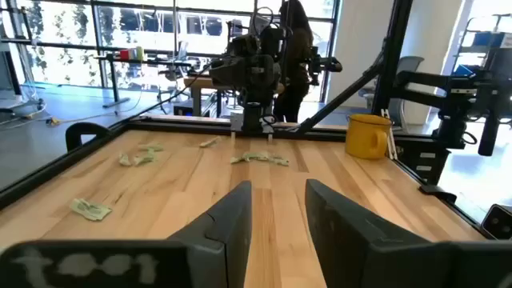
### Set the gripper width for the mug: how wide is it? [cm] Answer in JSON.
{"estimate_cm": 9.8}

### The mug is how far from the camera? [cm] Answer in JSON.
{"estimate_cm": 62.8}

